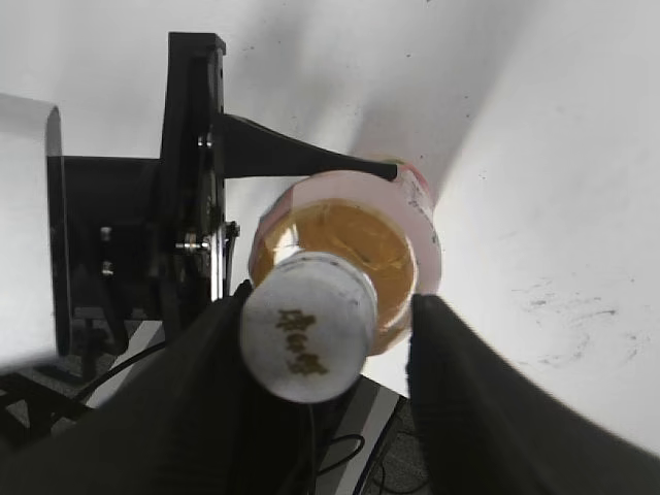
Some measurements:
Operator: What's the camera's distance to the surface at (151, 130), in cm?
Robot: 34.0 centimetres
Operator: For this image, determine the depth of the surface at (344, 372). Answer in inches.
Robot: 4.3 inches
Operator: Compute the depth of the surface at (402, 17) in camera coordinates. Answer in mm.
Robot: 294 millimetres
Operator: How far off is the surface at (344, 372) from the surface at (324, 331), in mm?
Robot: 10 millimetres
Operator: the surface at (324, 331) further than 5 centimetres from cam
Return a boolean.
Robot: True
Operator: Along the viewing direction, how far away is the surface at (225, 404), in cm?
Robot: 8.5 centimetres
